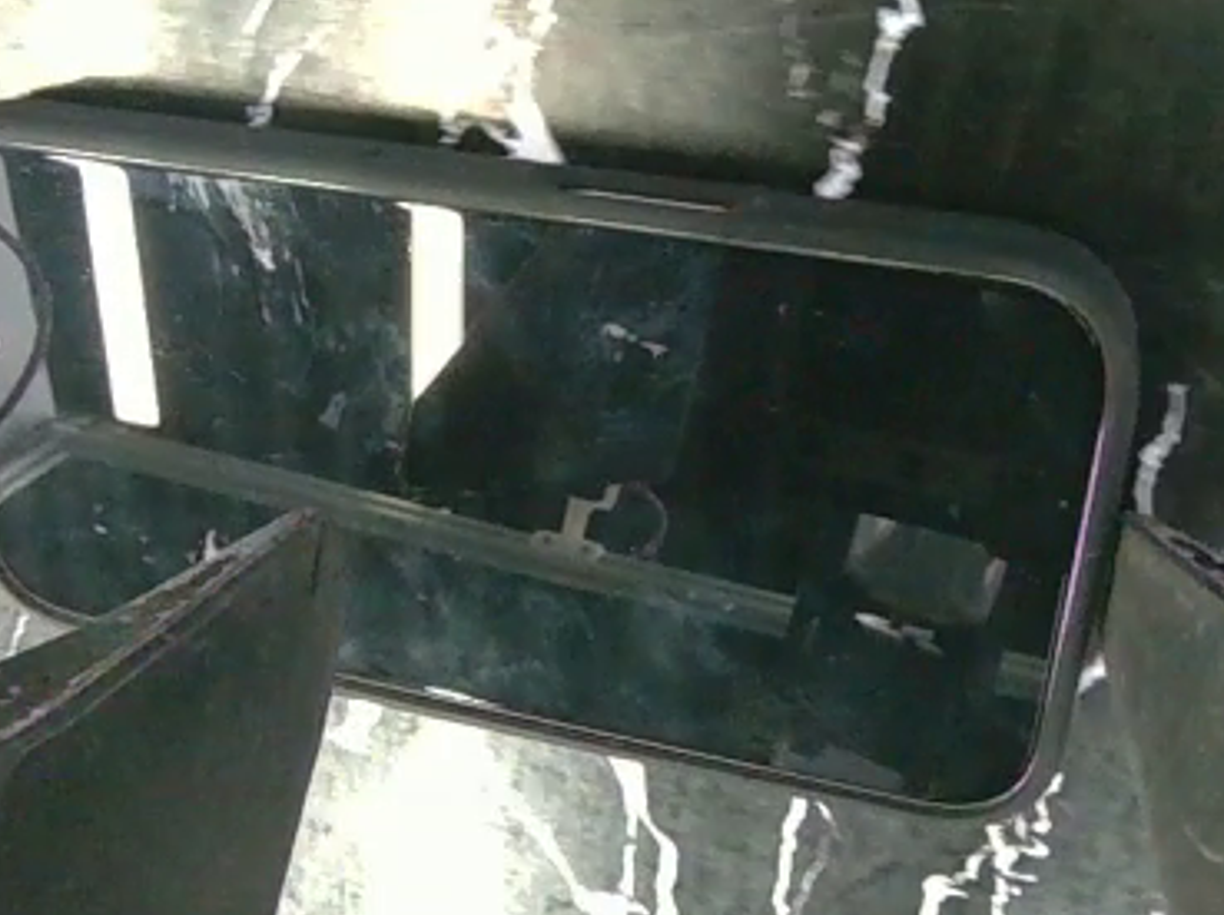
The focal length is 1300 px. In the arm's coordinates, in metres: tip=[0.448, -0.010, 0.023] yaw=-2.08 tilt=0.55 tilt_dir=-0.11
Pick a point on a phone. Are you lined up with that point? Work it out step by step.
Phone: at (704, 472)
Going straight down, the gripper lands at: (724, 517)
Gap right in the image: about -0.002 m
Gap up in the image: about 0.006 m
Image right, in the arm's axes = (cos(yaw), sin(yaw)) = (cos(-2.08), sin(-2.08)) = (-0.487, -0.873)
Image up, in the arm's axes = (-sin(yaw), cos(yaw)) = (0.873, -0.487)
Move = gap right * image right + gap up * image up = -0.002 * (-0.487, -0.873) + 0.006 * (0.873, -0.487) = (0.006, -0.001) m
New position = tip + move = (0.448, -0.010) + (0.006, -0.001) = (0.454, -0.011) m
Distance to move = sqrt(0.006^2 + (-0.001)^2) = 0.006 m
Lined up (within 0.02 m)? 0.006 < 0.02, so yes
